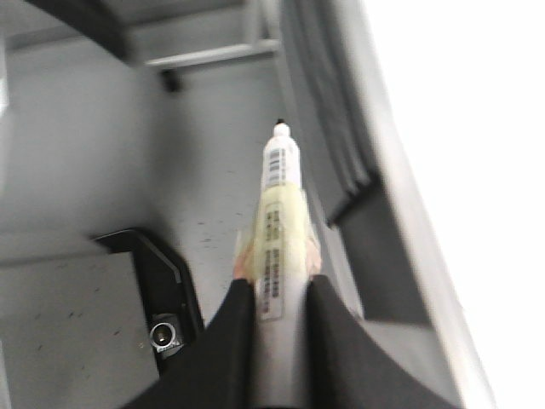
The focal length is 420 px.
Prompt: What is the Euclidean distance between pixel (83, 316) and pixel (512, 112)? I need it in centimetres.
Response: Roughly 65.5 cm.

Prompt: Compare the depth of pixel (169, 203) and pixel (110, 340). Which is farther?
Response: Pixel (169, 203).

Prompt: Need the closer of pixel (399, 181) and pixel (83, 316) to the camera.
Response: Pixel (399, 181).

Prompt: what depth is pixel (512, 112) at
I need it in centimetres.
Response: Roughly 23.3 cm.

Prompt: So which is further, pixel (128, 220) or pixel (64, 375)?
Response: Pixel (128, 220).

